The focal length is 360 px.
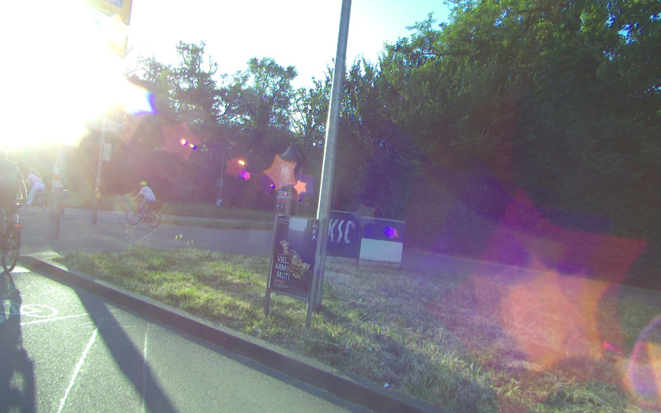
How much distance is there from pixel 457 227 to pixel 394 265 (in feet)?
21.2

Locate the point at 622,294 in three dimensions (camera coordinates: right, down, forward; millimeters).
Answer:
(8264, 2412, 10255)

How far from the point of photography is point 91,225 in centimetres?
1285

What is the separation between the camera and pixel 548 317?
567cm

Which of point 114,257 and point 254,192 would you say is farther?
point 254,192

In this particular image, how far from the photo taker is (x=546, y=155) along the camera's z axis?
44.5 feet

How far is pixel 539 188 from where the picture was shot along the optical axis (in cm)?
1364

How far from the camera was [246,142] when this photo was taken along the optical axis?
171 ft

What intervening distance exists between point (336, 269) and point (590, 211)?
10.5 meters

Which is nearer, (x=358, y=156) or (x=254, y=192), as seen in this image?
(x=358, y=156)

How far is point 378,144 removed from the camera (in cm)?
1883

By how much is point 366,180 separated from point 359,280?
11213 millimetres

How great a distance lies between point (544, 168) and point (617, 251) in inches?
141

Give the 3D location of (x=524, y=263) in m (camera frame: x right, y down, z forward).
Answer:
(7.94, 2.25, 14.82)

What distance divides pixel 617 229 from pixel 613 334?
379 inches

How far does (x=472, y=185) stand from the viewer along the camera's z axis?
14738 mm

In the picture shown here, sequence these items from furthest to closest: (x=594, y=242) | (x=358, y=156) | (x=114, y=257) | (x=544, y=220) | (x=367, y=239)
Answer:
(x=358, y=156) → (x=544, y=220) → (x=594, y=242) → (x=367, y=239) → (x=114, y=257)

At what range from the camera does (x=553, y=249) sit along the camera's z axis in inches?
530

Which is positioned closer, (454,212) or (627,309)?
(627,309)

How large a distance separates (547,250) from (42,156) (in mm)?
40922

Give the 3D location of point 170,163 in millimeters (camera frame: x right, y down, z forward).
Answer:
(-17897, -4581, 40448)

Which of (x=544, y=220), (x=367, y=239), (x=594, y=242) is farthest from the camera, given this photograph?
(x=544, y=220)

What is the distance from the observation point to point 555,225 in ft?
44.2
